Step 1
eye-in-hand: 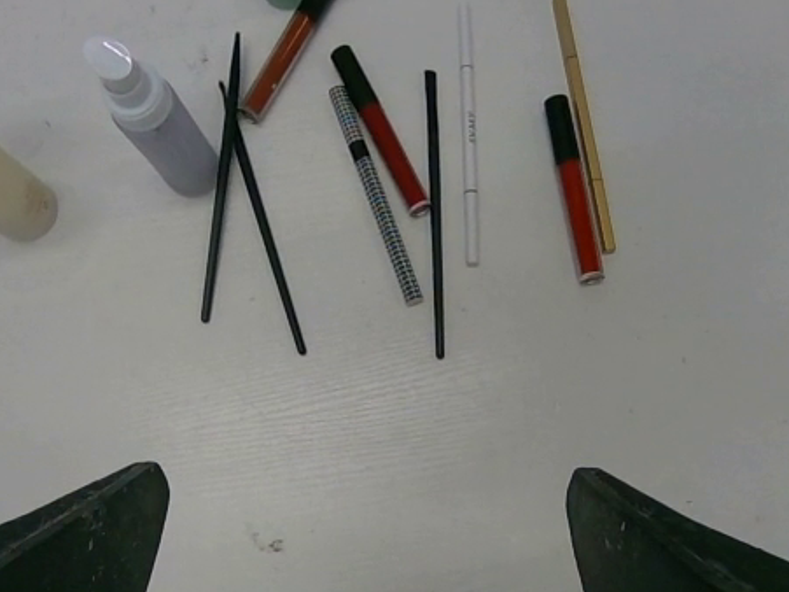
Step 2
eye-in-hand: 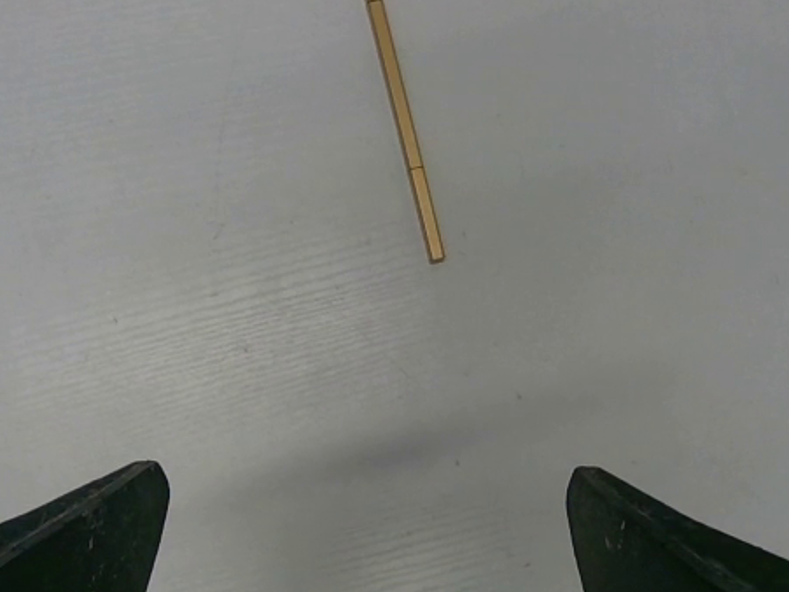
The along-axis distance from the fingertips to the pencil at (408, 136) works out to 19 cm.
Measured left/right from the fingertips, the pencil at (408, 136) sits 1 cm to the right.
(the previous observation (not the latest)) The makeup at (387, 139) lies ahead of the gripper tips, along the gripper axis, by 26 cm.
